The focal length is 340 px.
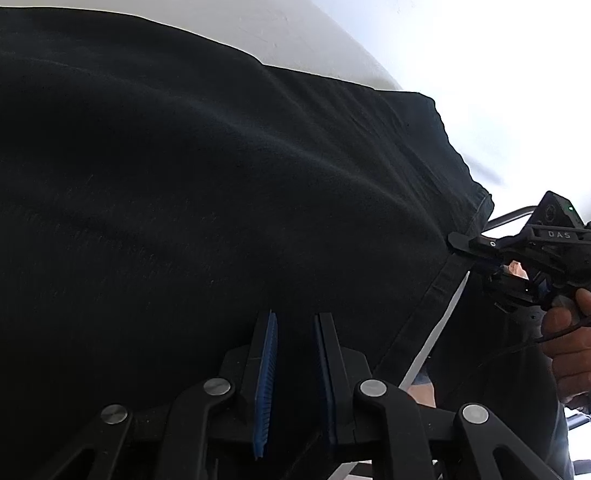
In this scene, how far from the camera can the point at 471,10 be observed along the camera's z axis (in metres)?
0.964

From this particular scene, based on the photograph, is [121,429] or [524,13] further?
[524,13]

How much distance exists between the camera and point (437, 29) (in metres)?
1.057

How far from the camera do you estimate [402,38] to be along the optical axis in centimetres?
112.7

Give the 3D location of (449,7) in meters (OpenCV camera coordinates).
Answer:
(0.604, -0.913, 1.000)

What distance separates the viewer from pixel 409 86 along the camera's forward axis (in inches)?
46.94

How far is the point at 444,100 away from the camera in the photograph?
45.88 inches

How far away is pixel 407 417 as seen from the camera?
69mm

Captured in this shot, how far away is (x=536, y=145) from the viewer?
1086 mm

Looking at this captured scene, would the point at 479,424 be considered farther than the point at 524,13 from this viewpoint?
No

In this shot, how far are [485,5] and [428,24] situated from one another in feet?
0.874

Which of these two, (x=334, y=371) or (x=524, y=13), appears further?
(x=524, y=13)

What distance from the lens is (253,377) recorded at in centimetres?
9.0

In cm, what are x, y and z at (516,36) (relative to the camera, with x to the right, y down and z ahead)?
(86.3, -79.7, 93.2)

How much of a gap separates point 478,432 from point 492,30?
144.2 cm
